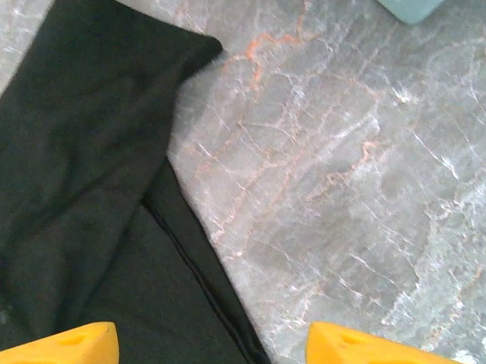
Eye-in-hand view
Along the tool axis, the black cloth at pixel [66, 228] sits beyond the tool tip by 13 cm.
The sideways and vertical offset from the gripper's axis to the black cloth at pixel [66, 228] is 10 cm to the left and 4 cm down.
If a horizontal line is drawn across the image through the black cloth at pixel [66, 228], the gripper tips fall below it.
